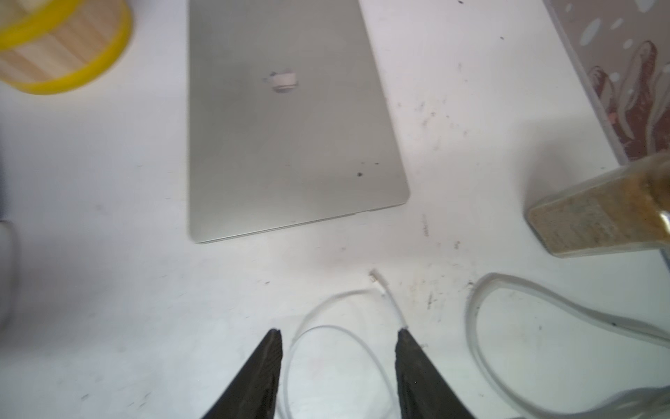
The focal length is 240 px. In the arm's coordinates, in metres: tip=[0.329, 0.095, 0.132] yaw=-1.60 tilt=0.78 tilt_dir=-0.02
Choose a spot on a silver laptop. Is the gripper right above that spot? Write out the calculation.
Silver laptop: at (290, 127)
Going straight down, the gripper lands at: (336, 314)
Offset right in the picture: about -0.050 m
Offset up in the picture: about 0.172 m
Picture right, in the arm's axes = (cos(yaw), sin(yaw)) = (cos(-1.60), sin(-1.60)) = (-0.029, -1.000)
Picture up, in the arm's axes = (-sin(yaw), cos(yaw)) = (1.000, -0.029)
Move = offset right * picture right + offset up * picture up = -0.050 * (-0.029, -1.000) + 0.172 * (1.000, -0.029) = (0.173, 0.045) m
Goal = tip + move = (0.329, 0.095) + (0.173, 0.045) = (0.502, 0.140) m
Length of the move = sqrt(0.173^2 + 0.045^2) = 0.179 m
Lined up (within 0.02 m)? 0.179 >= 0.02, so no
